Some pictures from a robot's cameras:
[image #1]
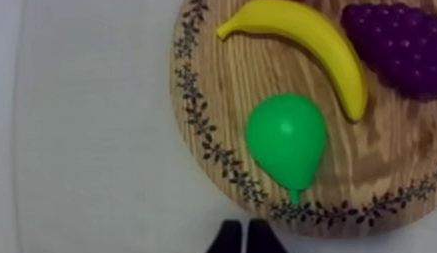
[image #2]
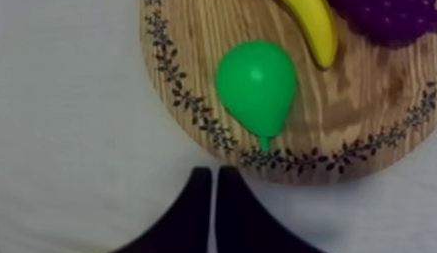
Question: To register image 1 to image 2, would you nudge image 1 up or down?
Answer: Up

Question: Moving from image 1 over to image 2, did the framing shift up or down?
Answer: Down

